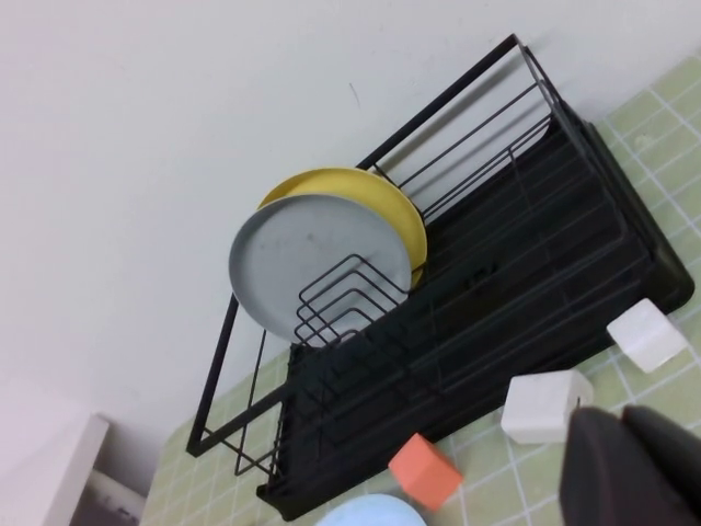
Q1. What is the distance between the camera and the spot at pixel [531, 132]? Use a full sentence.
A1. The distance from the camera to the spot at pixel [531, 132] is 678 mm.

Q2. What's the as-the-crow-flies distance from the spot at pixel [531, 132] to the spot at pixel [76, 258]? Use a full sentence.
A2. A string stretched from the spot at pixel [531, 132] to the spot at pixel [76, 258] would measure 544 mm.

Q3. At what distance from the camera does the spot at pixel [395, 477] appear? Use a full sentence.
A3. The distance between the lens and the spot at pixel [395, 477] is 540 mm.

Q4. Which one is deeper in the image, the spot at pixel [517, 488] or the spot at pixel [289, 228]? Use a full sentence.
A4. In terms of distance to the camera, between the spot at pixel [289, 228] and the spot at pixel [517, 488] the larger belongs to the spot at pixel [289, 228].

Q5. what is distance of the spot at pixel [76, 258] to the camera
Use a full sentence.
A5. The depth of the spot at pixel [76, 258] is 806 mm.

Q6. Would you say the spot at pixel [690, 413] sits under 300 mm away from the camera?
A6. no

